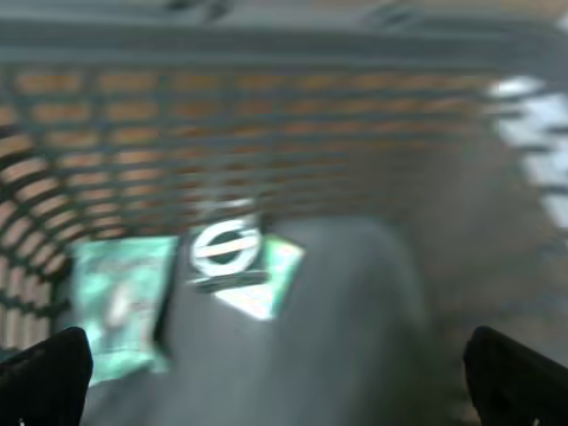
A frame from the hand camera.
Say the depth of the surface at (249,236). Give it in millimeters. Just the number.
348
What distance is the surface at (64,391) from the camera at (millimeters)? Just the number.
86
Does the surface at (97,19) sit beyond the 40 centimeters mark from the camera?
No.
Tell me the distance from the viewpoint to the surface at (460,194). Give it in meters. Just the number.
0.35
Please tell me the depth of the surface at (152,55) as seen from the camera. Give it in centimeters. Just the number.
19
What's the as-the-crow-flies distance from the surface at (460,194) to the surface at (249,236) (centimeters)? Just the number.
20
